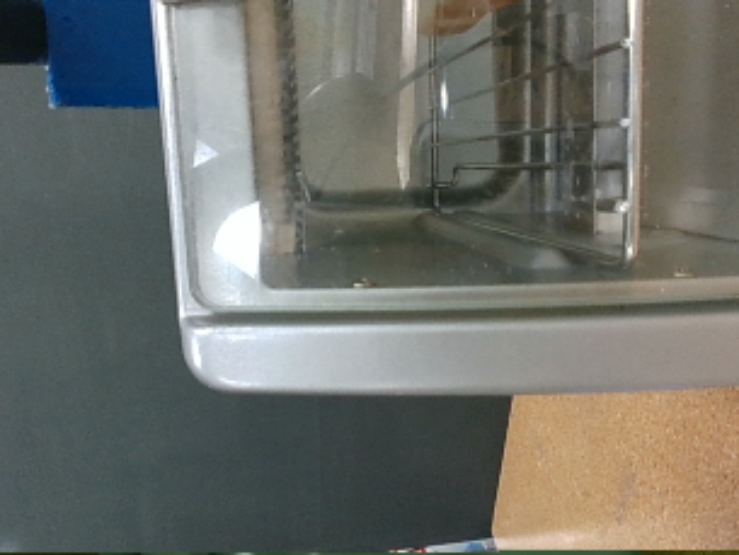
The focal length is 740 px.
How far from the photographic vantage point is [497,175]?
39.1cm

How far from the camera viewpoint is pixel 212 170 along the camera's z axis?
0.182 metres

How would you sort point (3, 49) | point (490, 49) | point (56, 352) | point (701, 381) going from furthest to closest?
point (56, 352)
point (490, 49)
point (3, 49)
point (701, 381)

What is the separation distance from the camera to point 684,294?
0.590 ft

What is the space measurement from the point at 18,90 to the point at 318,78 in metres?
0.285

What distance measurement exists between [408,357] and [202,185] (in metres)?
0.066

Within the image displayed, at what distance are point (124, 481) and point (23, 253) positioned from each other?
240 mm

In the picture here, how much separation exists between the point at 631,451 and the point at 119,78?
0.379 metres

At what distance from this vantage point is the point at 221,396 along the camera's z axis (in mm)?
670

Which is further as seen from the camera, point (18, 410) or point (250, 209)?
point (18, 410)

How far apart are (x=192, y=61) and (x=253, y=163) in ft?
0.091

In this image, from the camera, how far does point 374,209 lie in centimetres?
38.3

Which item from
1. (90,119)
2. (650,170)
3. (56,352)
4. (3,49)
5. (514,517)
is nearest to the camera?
(3,49)

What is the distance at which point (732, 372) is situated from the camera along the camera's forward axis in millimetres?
177

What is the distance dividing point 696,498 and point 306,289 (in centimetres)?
31.3

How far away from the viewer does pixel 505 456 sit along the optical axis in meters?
0.737

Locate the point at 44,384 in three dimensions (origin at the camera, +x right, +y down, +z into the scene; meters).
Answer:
(-0.281, 0.092, 0.650)

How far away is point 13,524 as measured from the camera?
717 mm

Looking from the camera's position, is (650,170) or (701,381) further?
(650,170)

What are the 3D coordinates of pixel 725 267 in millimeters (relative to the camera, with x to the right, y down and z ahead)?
(92, -3, 191)

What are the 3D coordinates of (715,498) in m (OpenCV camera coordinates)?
(0.179, 0.114, 0.384)

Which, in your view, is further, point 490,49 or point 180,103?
point 490,49

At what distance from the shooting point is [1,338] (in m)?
0.627
